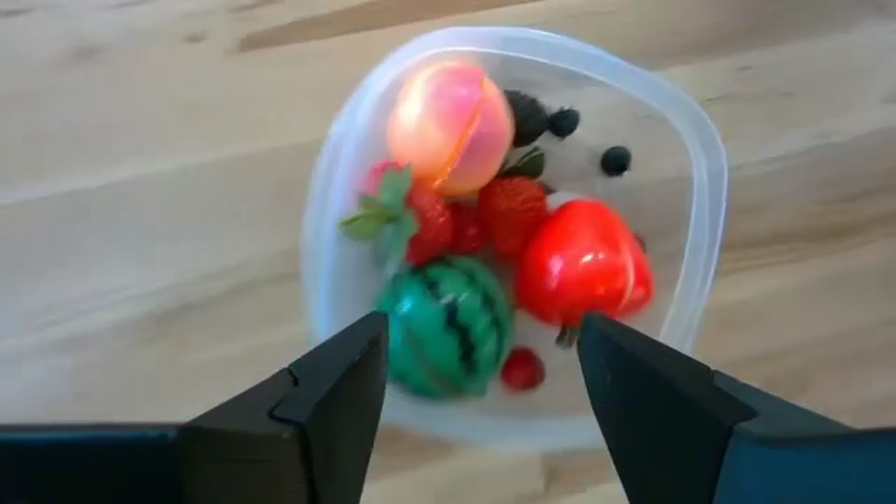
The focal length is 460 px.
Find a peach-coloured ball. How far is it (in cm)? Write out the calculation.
Location: (448, 125)
Endpoints: (418, 184), (482, 69)
Size in the image = √((482 - 418)² + (184 - 69)²) = 132 px
Actual size ≈ 5.2 cm
Depth = focal length · actual size / size in the image = 460 · 5.2 / 132 = 18.1 cm
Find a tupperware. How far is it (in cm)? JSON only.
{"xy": [700, 140], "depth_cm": 24.7}
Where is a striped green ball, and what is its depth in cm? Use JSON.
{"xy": [447, 322], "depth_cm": 18.0}
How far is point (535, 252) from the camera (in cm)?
19.7
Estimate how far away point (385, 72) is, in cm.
21.3
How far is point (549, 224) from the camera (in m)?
0.200
